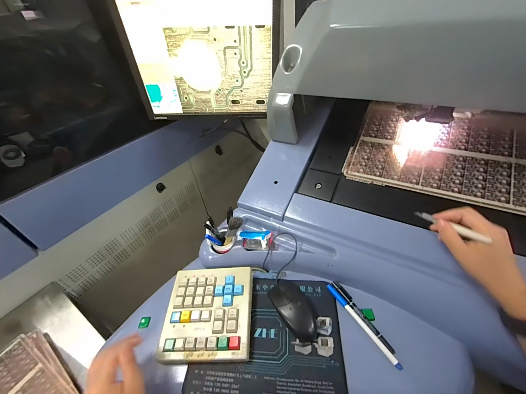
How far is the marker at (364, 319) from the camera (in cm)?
41.9
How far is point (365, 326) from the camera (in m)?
0.400
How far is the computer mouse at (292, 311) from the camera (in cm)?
42.0
